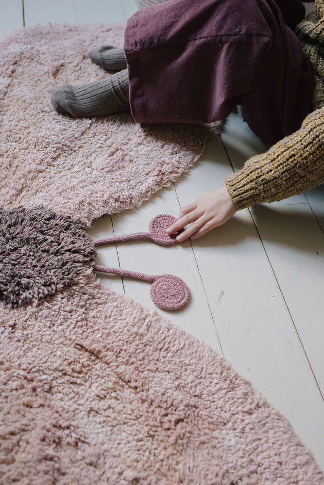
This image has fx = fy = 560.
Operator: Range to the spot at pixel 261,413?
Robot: 35.0 inches
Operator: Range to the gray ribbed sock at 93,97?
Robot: 45.4 inches
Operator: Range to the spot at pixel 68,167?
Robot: 43.6 inches
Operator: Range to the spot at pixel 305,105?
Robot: 41.7 inches
